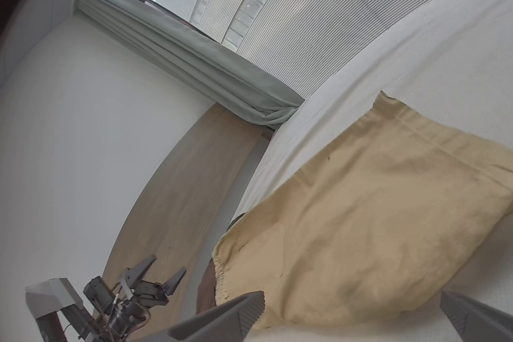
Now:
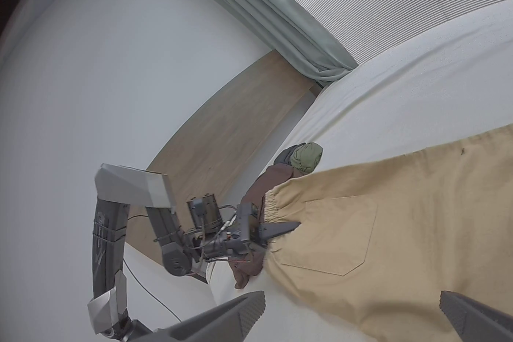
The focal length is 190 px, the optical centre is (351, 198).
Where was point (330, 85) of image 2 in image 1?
[279, 127]
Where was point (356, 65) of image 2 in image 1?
[302, 101]
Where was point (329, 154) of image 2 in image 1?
hidden
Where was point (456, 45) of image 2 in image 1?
[396, 54]
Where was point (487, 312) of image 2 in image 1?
on the gripper
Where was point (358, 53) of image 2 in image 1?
[304, 88]
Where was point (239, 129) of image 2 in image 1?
[192, 197]
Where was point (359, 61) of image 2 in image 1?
[305, 95]
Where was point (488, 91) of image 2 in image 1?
[448, 111]
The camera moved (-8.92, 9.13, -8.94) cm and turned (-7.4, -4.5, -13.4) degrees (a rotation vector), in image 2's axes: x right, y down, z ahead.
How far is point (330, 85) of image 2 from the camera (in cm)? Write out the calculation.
In image 1: (279, 127)
Lens distortion: too large to triangulate
Depth ≈ 120.6 cm
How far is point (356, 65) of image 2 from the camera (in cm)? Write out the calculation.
In image 1: (302, 101)
Lens distortion: too large to triangulate
Depth ≈ 114.5 cm
